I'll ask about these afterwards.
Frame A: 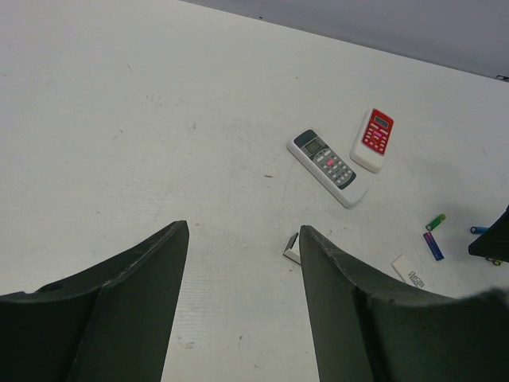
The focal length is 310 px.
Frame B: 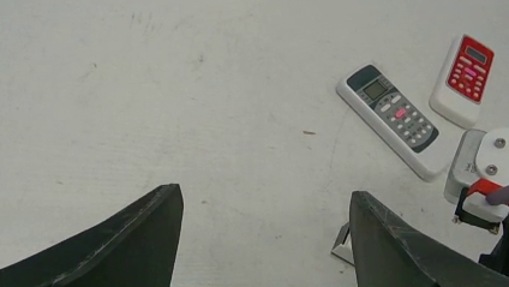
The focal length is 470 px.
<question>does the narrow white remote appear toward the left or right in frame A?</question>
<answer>right</answer>
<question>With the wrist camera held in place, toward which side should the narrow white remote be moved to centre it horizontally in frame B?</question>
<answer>left</answer>
